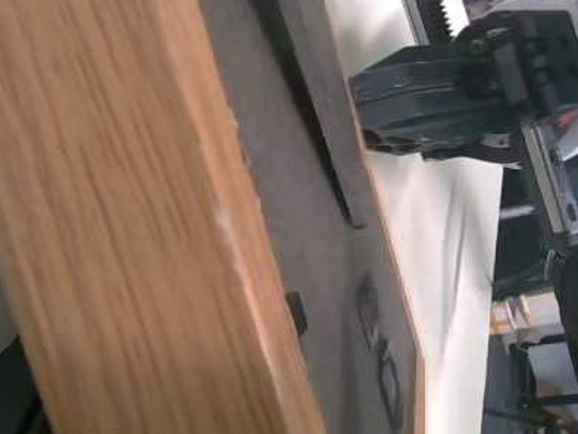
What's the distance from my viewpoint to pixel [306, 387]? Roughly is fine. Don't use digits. Six centimetres
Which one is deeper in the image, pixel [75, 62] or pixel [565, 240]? Pixel [565, 240]
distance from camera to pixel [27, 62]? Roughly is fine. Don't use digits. Five centimetres
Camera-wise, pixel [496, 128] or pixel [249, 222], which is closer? Pixel [249, 222]
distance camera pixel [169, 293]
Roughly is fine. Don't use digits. Five centimetres
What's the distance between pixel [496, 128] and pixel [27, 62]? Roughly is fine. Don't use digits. Seventeen centimetres
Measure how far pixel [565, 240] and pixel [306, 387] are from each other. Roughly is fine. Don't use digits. Seventeen centimetres
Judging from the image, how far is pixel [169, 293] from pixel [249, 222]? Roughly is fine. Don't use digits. One centimetre
